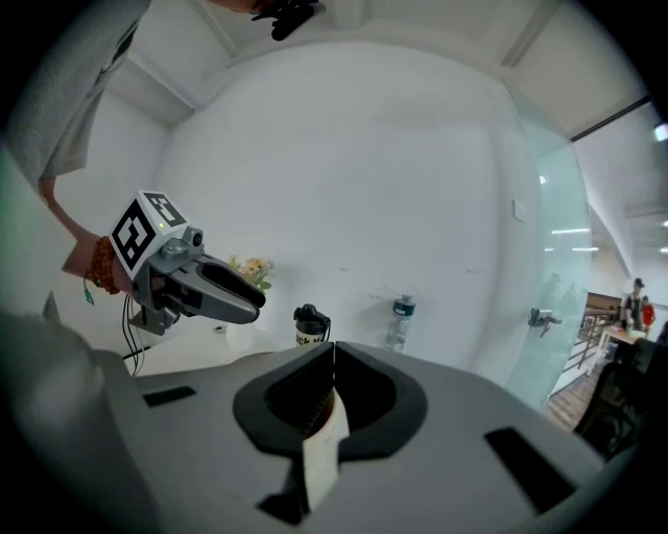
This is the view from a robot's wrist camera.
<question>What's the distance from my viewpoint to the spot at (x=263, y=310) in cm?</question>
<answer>About 60.5cm</answer>
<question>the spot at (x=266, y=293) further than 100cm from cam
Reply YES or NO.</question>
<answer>NO</answer>
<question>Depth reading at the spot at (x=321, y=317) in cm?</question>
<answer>About 39.9cm</answer>
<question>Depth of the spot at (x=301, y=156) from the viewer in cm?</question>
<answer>About 55.9cm</answer>
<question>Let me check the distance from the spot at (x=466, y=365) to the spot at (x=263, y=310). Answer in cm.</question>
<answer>About 90.3cm</answer>
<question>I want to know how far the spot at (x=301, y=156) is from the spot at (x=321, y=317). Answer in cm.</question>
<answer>About 60.8cm</answer>
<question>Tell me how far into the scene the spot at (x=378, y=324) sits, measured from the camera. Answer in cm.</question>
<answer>About 54.0cm</answer>
